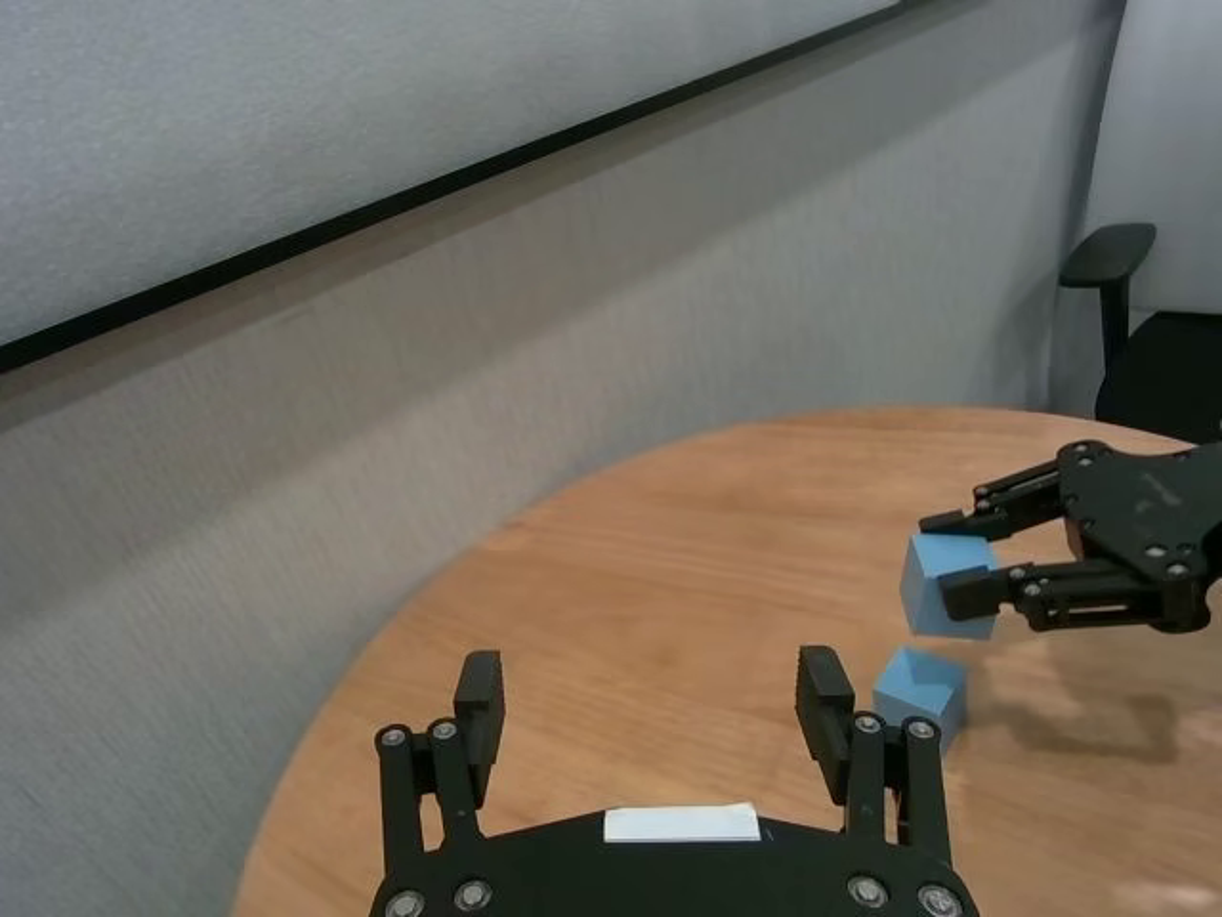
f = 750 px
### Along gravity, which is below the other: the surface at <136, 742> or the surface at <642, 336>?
It's the surface at <136, 742>.

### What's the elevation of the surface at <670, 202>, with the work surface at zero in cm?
It's 16.1 cm up.

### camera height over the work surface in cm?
It's 30.4 cm up.

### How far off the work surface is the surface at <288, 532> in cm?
It's 8.7 cm up.

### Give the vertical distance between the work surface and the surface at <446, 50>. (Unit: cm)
It's 31.1 cm up.

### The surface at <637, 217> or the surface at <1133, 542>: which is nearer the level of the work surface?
It's the surface at <1133, 542>.

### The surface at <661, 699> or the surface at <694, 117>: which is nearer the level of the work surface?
The surface at <661, 699> is lower.

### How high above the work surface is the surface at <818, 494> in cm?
Its height is 0.0 cm.

